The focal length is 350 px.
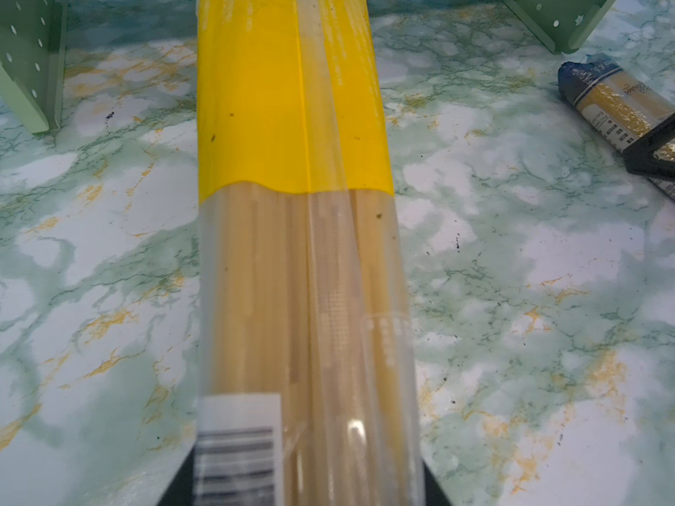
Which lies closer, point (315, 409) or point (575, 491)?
point (315, 409)

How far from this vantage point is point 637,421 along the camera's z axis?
231 millimetres

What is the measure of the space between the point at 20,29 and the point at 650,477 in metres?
0.486

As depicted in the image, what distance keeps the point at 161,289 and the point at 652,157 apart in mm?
302

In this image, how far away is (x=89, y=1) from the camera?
0.315 metres

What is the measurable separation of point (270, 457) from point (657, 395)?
10.72 inches

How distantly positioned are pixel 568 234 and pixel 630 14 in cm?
35.9

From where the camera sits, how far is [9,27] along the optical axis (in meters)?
0.209

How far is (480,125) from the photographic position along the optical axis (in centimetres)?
31.9

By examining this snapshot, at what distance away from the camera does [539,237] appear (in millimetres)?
277

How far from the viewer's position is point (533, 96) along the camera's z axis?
348 millimetres

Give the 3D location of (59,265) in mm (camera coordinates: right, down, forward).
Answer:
(-176, 7, 208)

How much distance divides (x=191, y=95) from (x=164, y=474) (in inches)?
10.09

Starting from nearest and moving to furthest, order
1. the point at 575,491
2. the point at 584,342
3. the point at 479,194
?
1. the point at 575,491
2. the point at 584,342
3. the point at 479,194

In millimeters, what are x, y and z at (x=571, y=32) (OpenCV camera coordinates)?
(238, -214, 370)

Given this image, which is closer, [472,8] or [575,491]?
[575,491]

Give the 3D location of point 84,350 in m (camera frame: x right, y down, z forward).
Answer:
(-0.144, 0.051, 0.192)

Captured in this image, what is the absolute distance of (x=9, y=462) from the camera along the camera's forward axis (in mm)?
167

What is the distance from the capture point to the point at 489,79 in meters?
0.350

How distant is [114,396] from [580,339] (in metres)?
0.279

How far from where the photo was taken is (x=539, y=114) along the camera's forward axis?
13.26 inches

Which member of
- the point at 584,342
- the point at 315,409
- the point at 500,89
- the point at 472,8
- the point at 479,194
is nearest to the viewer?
the point at 315,409

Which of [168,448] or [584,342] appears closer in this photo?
[168,448]
